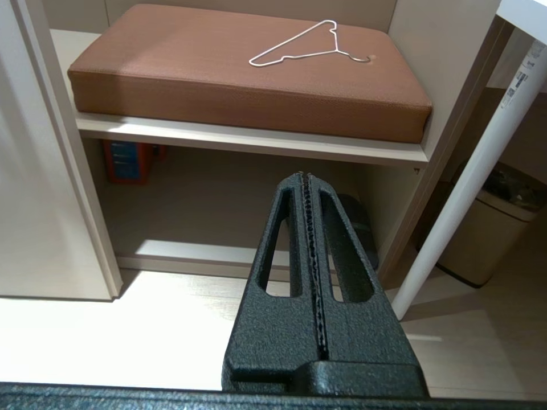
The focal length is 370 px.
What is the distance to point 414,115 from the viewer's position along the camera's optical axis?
684 millimetres

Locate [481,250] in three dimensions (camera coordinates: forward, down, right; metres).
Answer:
(0.915, 0.115, 0.517)

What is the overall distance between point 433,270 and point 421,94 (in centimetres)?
53.4

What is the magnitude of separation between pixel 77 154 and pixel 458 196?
2.162ft

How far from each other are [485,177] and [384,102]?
0.215 m

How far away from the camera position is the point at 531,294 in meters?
0.988

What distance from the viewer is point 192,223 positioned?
1.007m

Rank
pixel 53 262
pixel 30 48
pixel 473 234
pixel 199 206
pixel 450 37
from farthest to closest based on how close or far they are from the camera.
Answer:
pixel 199 206 > pixel 473 234 > pixel 53 262 > pixel 450 37 > pixel 30 48

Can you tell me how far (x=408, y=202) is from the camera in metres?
0.760

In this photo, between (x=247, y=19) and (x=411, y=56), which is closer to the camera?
(x=411, y=56)

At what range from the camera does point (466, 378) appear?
0.811 metres

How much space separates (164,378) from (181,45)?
69.2 centimetres

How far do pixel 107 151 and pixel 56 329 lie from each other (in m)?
0.475

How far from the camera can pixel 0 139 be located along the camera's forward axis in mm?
574

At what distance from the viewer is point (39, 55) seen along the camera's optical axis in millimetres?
501

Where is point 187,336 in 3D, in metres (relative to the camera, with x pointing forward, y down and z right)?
(0.829, 0.300, -0.196)

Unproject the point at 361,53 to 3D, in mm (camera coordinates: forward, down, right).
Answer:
(810, -333, 194)

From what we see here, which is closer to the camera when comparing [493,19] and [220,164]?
[493,19]

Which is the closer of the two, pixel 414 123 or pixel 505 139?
pixel 505 139

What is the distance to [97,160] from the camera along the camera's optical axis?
98.1cm

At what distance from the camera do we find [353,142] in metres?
0.714

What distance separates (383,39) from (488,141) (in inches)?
18.10

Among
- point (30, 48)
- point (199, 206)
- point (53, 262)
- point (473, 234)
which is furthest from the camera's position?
point (199, 206)
